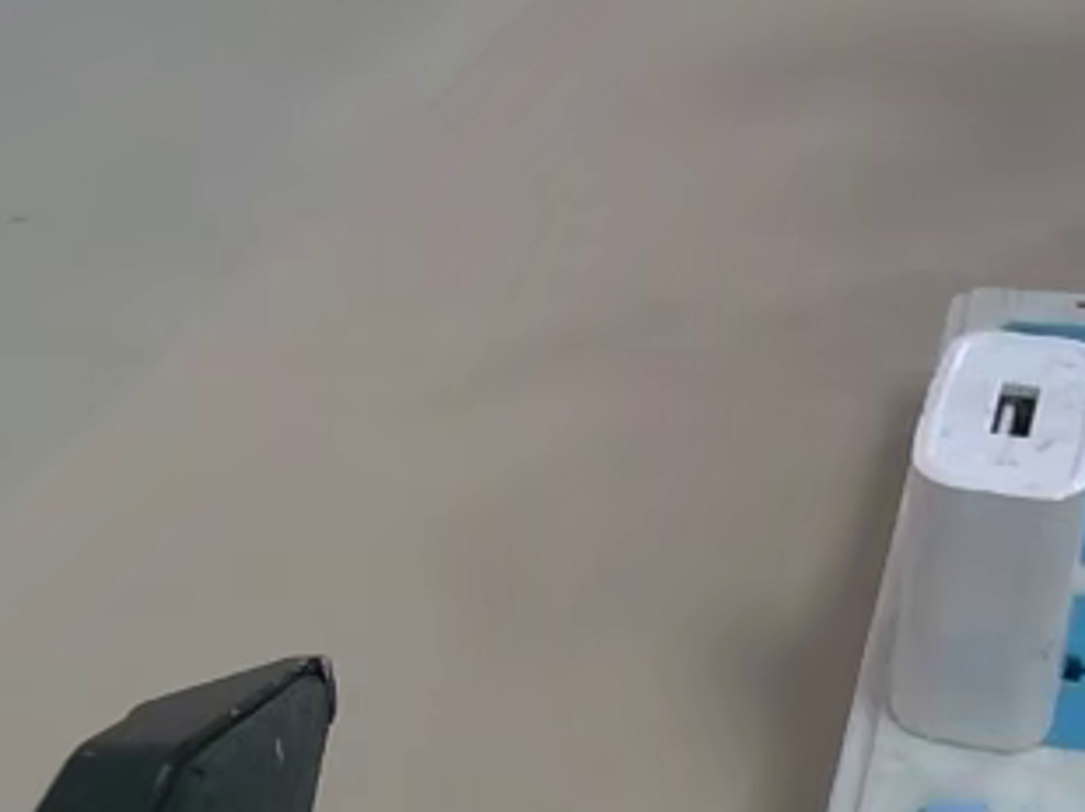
**Would you need to subtract from the white charger's x-coordinate to reach the centre's x?**
yes

**Is it true that the white charger is anywhere but the left half of the image?**
yes

